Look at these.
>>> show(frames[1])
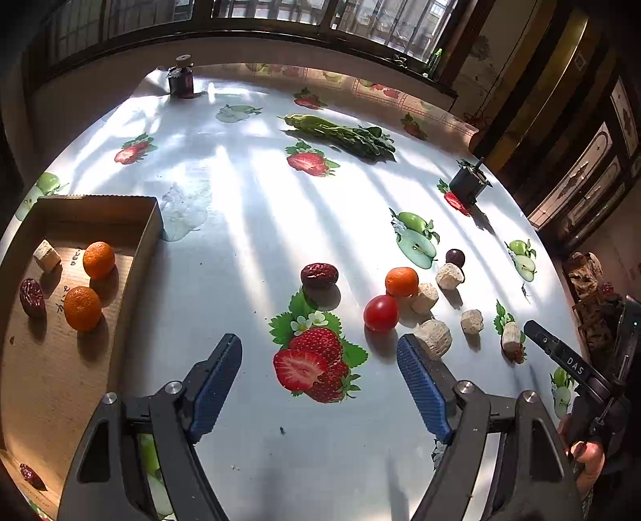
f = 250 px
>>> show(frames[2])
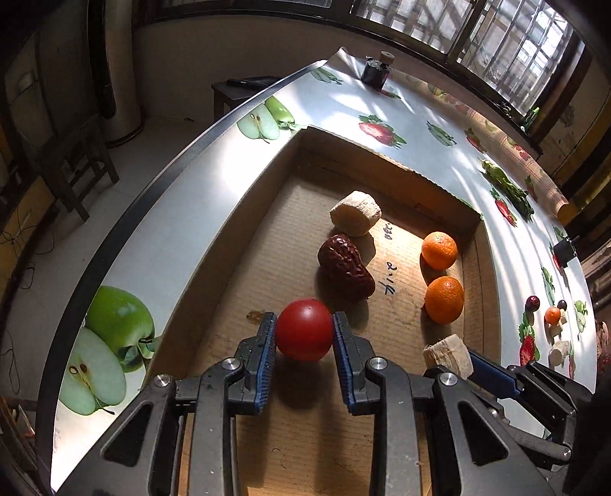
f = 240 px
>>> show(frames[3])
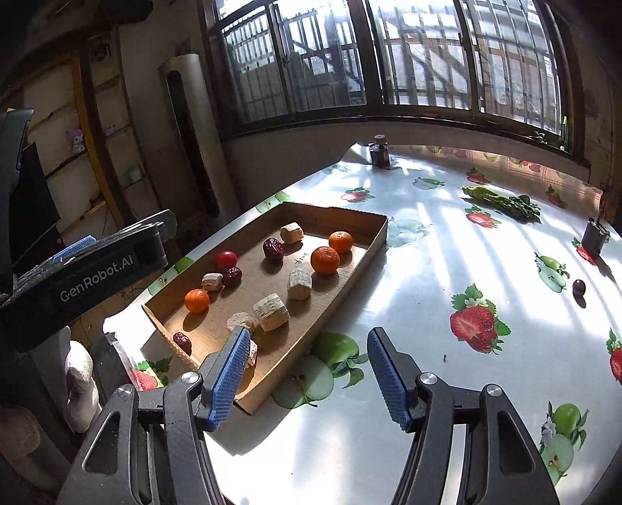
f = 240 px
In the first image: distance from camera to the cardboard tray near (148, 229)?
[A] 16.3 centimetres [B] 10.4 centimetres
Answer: [A] 16.3 centimetres
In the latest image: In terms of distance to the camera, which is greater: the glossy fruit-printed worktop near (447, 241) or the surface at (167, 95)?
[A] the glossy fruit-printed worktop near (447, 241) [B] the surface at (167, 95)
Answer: [B] the surface at (167, 95)
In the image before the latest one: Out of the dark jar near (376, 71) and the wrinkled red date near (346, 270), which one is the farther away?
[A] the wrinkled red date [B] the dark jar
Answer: [B] the dark jar
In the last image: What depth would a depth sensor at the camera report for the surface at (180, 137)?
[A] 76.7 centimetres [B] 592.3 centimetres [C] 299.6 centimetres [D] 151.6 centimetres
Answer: [D] 151.6 centimetres
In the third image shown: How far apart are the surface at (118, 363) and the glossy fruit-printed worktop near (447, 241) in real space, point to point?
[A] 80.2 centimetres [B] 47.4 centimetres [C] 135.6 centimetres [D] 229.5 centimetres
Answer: [B] 47.4 centimetres
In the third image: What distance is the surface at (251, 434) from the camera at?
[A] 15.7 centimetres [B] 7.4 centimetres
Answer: [A] 15.7 centimetres
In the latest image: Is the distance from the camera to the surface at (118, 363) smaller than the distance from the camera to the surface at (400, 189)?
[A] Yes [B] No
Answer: [A] Yes
